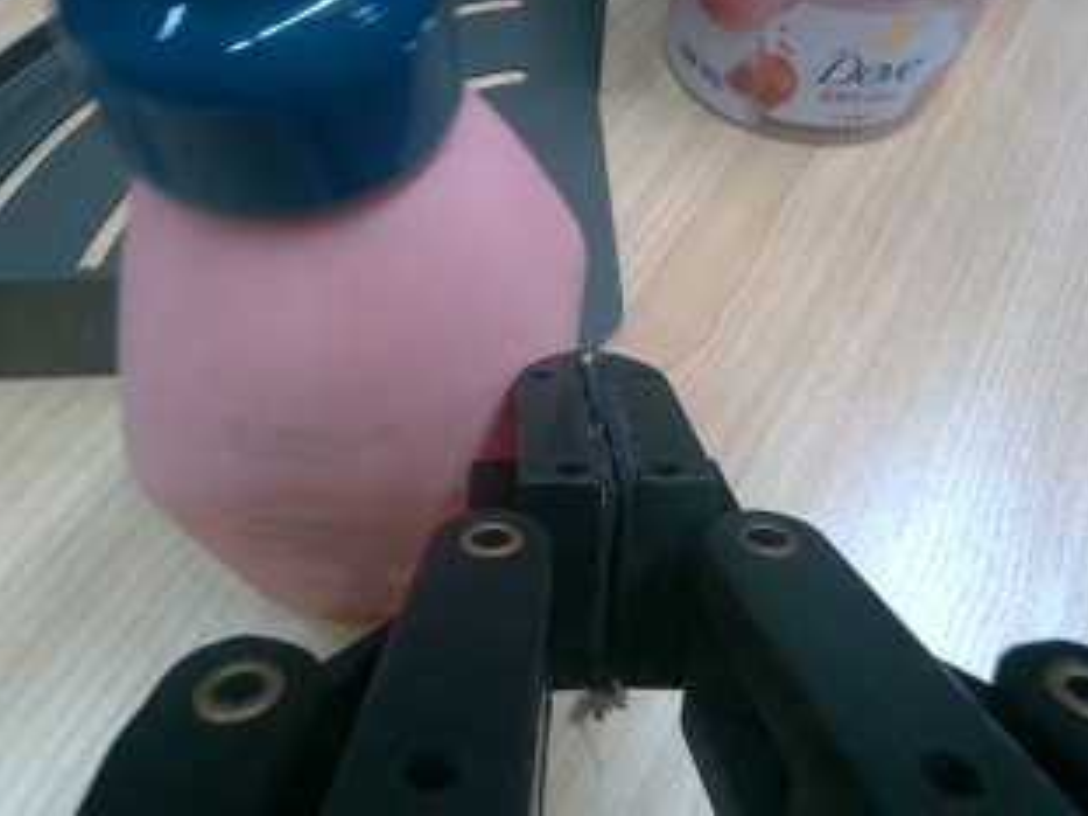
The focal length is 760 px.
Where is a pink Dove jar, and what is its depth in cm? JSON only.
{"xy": [816, 54], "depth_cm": 21.2}
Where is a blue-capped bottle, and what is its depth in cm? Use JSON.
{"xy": [351, 267], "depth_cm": 10.2}
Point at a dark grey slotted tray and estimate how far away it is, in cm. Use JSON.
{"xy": [5, 316], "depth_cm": 17.6}
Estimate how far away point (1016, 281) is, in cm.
21.1
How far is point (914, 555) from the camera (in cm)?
17.3
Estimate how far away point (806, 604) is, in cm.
6.4
